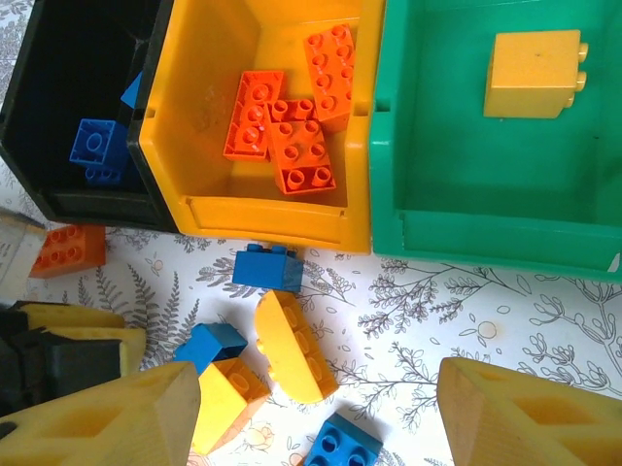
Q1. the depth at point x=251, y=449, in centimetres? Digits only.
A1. 22.6

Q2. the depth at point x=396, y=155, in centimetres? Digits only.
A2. 16.7

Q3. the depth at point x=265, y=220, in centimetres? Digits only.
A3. 21.0

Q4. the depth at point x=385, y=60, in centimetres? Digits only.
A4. 16.4

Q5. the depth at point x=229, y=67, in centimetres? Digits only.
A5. 25.2

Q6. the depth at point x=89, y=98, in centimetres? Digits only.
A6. 29.1

